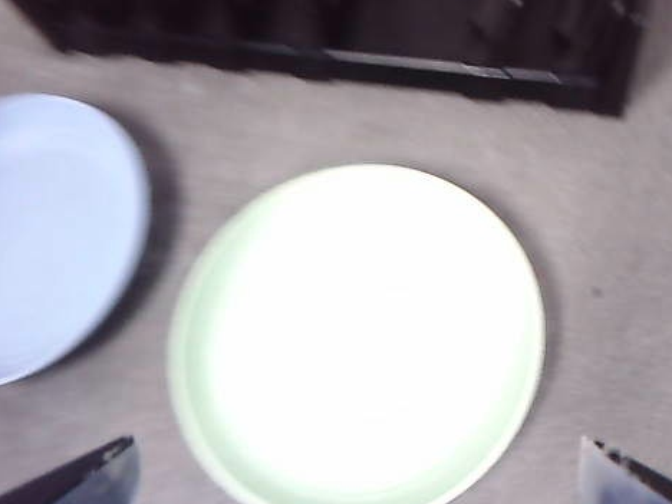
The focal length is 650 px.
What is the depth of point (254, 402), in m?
0.367
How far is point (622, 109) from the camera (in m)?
0.367
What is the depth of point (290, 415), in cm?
36.1
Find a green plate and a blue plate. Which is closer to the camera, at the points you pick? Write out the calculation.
Green plate: pixel (356, 348), depth ≈ 36.4 cm
Blue plate: pixel (12, 240), depth ≈ 42.8 cm
Comparison: 36.4 < 42.8
Answer: green plate
